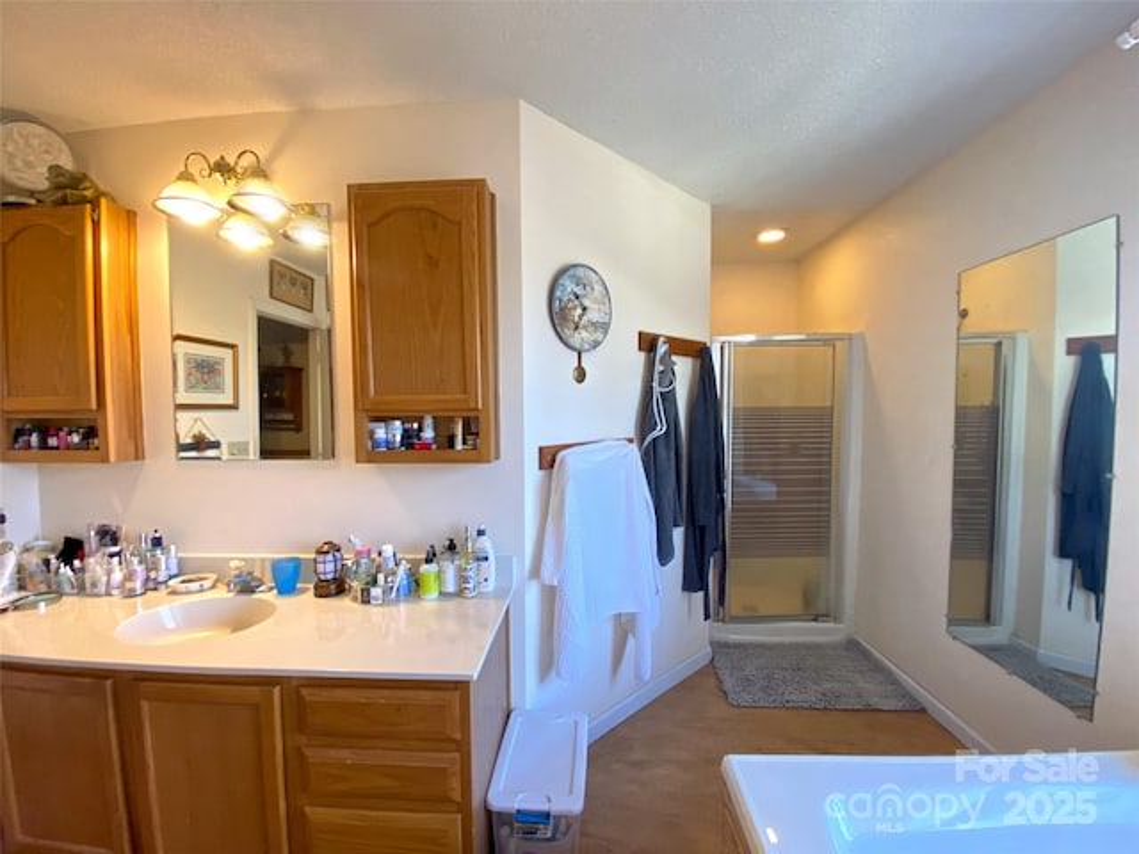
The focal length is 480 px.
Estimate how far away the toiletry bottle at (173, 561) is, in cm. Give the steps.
Edge pixels: (171, 543), (173, 578)
Physical span ≈ 12.7 cm
Apparent span = sqrt((173 - 171)^2 + (578 - 543)^2) = 35 px
Depth = focal length * physical span / apparent span = 480 * 12.7 / 35 = 174.2 cm
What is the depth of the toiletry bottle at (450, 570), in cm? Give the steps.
Edge pixels: (449, 537), (449, 595)
Physical span ≈ 19.8 cm
Apparent span = 595 - 537 = 58 px
Depth = focal length * physical span / apparent span = 480 * 19.8 / 58 = 163.9 cm
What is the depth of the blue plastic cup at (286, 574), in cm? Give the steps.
Edge pixels: (286, 557), (286, 596)
Physical span ≈ 13.4 cm
Apparent span = 596 - 557 = 39 px
Depth = focal length * physical span / apparent span = 480 * 13.4 / 39 = 164.9 cm
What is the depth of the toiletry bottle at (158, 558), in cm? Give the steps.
Edge pixels: (154, 528), (158, 588)
Physical span ≈ 21.2 cm
Apparent span = sqrt((158 - 154)^2 + (588 - 528)^2) = 60 px
Depth = focal length * physical span / apparent span = 480 * 21.2 / 60 = 169.6 cm
